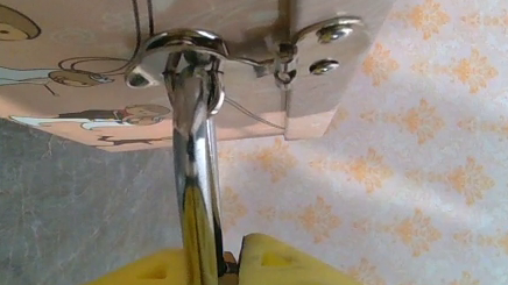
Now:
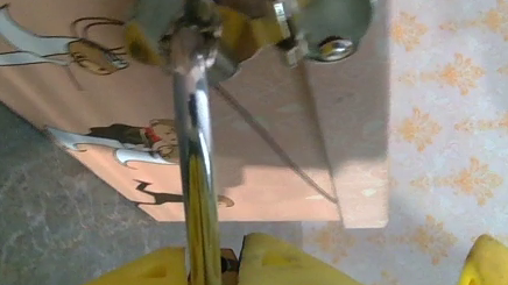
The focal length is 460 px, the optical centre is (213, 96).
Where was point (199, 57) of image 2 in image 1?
moved
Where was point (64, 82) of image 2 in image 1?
moved
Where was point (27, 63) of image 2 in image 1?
moved
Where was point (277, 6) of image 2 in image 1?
moved
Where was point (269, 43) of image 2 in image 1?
moved
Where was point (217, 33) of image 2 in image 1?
moved
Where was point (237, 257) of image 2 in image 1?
on the gripper
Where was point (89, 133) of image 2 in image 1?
moved
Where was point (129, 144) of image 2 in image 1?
moved
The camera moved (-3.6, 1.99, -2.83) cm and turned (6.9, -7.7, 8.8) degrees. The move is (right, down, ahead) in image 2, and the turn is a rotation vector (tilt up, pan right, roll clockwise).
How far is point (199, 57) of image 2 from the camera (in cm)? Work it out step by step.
Same point in image 1: it moved, so can't triangulate
Depth ≈ 6.8 cm
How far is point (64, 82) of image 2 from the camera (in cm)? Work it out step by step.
Same point in image 1: it moved, so can't triangulate
Depth ≈ 9.6 cm
